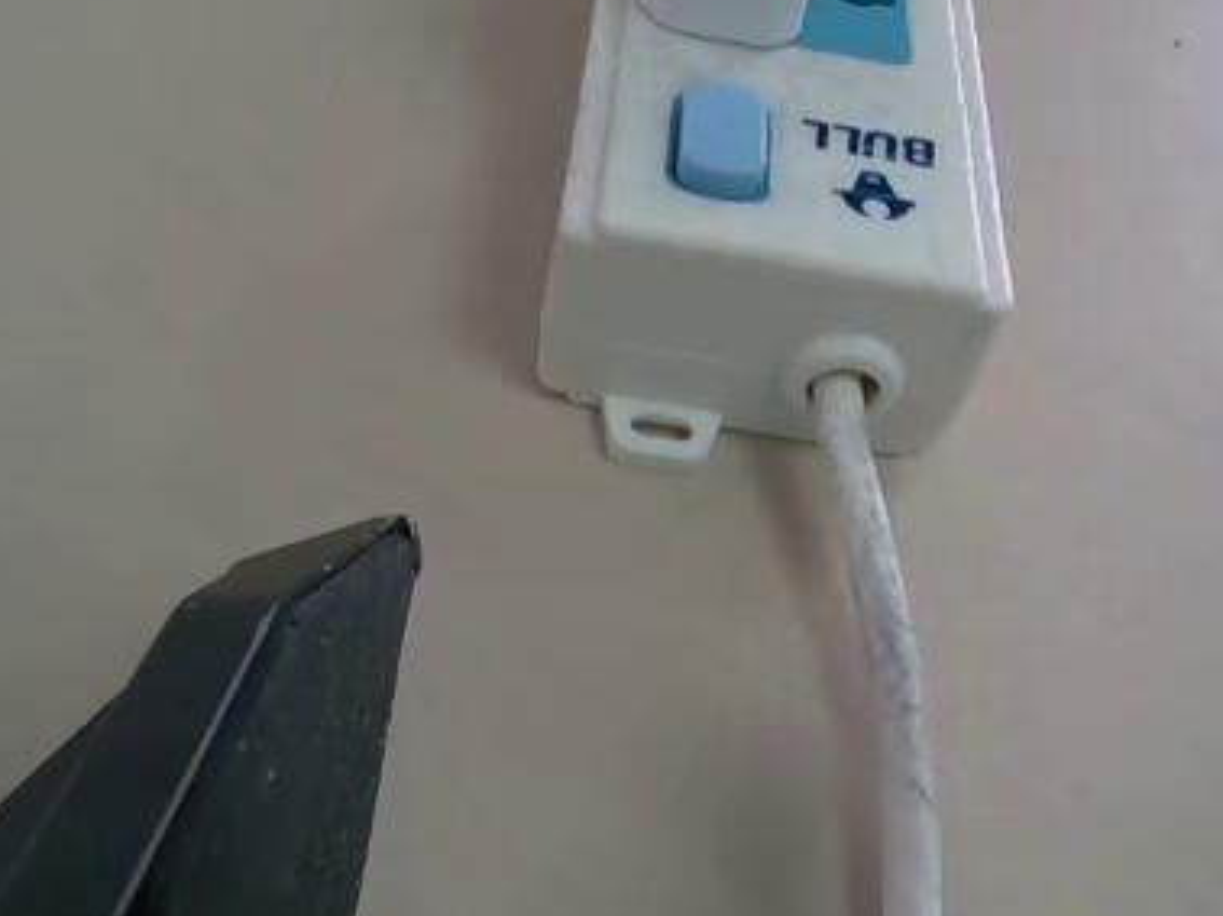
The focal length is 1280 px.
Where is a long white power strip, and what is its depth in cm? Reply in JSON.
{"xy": [778, 221], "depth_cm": 15.9}
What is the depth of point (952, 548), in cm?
18.1
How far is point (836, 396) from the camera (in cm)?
16.8
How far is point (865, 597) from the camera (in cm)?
15.6
